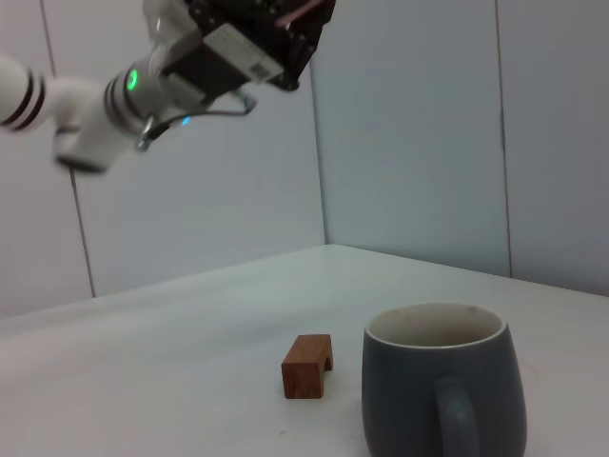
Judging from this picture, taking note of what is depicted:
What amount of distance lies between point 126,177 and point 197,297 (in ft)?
0.70

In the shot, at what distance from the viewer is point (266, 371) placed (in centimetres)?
51.2

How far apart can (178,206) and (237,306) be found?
0.797ft

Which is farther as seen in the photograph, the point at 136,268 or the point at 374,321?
the point at 136,268

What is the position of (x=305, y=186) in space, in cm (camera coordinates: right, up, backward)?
(-0.9, 7.7, -101.7)

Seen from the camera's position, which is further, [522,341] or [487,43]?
[487,43]

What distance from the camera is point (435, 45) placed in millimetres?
773

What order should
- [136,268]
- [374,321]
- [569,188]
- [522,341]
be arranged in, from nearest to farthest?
[374,321]
[522,341]
[569,188]
[136,268]

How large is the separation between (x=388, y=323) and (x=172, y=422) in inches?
7.49

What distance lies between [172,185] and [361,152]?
0.30 metres

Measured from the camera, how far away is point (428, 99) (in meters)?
0.80

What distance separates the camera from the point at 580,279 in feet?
2.19

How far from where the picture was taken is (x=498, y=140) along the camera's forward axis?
722 mm

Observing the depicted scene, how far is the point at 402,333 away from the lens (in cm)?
36.8

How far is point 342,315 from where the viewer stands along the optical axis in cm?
64.6

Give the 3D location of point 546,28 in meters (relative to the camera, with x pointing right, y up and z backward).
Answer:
(0.260, 0.222, -0.641)

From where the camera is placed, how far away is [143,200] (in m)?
0.86

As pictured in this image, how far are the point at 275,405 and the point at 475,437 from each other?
210mm

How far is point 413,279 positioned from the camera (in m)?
0.77

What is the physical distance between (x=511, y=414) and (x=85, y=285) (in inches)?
26.83

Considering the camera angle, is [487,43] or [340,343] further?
[487,43]

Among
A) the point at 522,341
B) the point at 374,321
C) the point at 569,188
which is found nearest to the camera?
the point at 374,321

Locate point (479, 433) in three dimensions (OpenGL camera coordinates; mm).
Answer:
(86, -104, -297)
